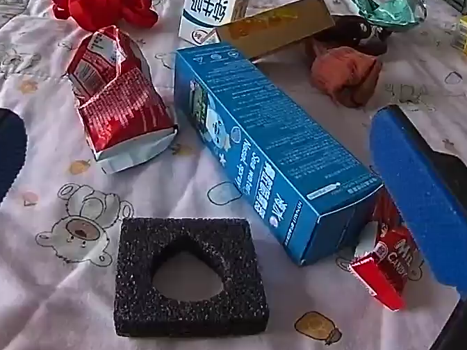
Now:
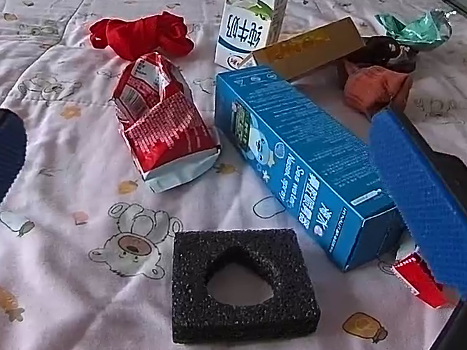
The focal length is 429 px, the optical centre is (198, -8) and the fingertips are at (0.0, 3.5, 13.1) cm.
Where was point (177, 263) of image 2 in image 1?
[122, 252]
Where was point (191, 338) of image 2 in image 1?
[135, 332]
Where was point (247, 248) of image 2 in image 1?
[196, 239]
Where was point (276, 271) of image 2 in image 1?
[227, 265]
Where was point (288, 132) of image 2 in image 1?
[245, 116]
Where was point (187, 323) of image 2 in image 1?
[129, 317]
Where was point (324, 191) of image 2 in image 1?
[280, 181]
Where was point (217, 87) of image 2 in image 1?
[177, 64]
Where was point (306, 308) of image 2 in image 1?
[254, 307]
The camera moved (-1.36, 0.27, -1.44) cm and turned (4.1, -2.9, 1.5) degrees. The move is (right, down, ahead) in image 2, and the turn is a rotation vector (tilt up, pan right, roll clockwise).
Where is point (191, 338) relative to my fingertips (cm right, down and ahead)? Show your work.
Same point in image 1: (135, 332)
Lens distortion: significant, but it mostly cancels in the depth
With the camera's turn undone = (135, 332) rotated by (-4.1, 2.9, -1.5) degrees = (164, 384)
Disparity in y = 384 - 338 = 46 px
Pixels from centre = 384 - (-8) = 392 px
Depth = (focal length × move down - pixels from centre × move ahead) / disparity = (429 × 0.27 - 392 × (-1.44)) / 46 = (115.83 - (-564.48)) / 46 = 680.31 / 46 = 14.8 cm
Right of the camera ≈ -0.3 cm
Down from the camera ≈ 15.8 cm
From the fingertips = (right, down, depth) - fingertips = (-0.3, 15.8, 14.8) - (0.0, 3.5, 13.1) = (-0.3, 12.3, 1.7) cm
Between the fingers? no
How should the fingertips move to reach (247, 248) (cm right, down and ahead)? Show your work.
Same point in image 1: (196, 239)
Lens distortion: too large to triangulate
Depth ≈ 19.5 cm
Right of the camera ≈ 2.6 cm
Down from the camera ≈ 13.4 cm
From the fingertips = (right, down, depth) - fingertips = (2.6, 13.4, 19.5) - (0.0, 3.5, 13.1) = (2.6, 9.9, 6.4) cm
Between the fingers? no
